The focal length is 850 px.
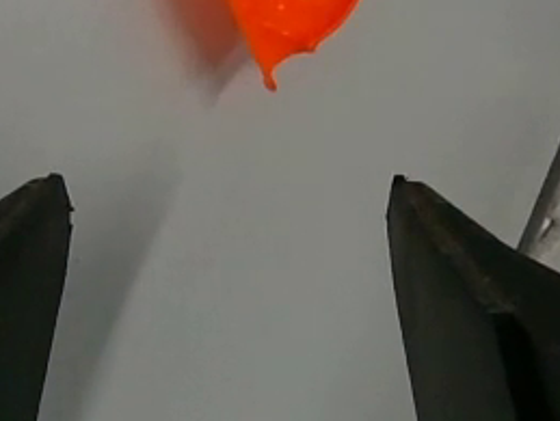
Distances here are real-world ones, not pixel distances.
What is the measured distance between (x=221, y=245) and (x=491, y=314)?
0.14m

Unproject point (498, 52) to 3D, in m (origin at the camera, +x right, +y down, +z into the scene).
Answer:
(0.074, -0.053, 0.283)

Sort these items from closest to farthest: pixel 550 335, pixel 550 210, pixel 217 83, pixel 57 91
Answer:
pixel 550 335, pixel 57 91, pixel 217 83, pixel 550 210

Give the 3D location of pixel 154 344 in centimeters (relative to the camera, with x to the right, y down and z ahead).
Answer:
(-3.1, 3.3, 21.6)

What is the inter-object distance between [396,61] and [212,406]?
0.11m

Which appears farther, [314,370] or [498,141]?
[498,141]

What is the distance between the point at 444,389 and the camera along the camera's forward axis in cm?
11.4

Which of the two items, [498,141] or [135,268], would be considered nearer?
[135,268]

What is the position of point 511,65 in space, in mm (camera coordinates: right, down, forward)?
(80, -50, 291)

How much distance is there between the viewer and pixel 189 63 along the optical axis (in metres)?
0.20

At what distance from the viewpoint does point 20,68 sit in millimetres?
167

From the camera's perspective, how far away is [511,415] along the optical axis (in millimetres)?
84

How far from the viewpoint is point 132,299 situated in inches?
8.14

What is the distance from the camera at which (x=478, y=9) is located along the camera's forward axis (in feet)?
0.88

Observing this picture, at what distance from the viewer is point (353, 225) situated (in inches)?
10.11

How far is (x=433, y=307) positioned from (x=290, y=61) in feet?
0.37

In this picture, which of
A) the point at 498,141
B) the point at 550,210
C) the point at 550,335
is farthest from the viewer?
the point at 550,210

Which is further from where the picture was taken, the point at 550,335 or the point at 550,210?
the point at 550,210

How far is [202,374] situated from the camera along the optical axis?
232 mm

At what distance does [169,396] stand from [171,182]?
5.9cm

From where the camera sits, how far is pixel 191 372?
0.23m

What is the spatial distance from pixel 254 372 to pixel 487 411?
0.16 meters

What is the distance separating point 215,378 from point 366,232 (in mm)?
64
